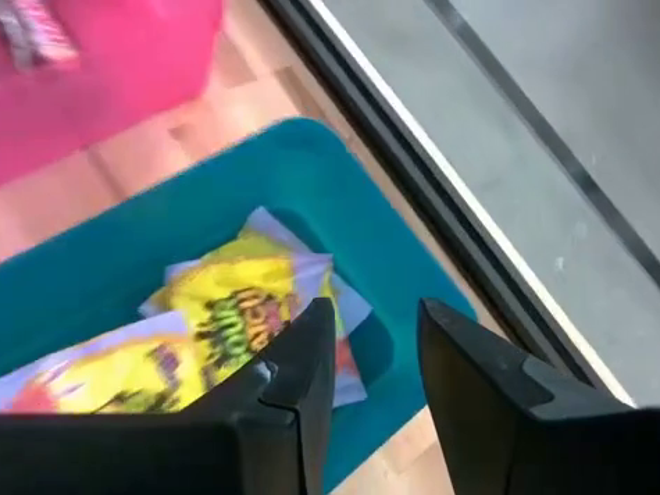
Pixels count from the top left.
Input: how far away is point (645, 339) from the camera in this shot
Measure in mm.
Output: 1275 mm
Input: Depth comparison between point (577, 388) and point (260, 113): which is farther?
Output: point (260, 113)
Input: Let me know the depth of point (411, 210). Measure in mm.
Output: 261 mm
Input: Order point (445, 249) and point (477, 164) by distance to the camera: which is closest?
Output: point (445, 249)
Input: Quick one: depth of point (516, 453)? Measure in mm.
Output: 61 mm
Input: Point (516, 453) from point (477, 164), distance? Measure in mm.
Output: 1410 mm
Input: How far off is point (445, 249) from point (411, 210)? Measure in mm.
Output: 29 mm
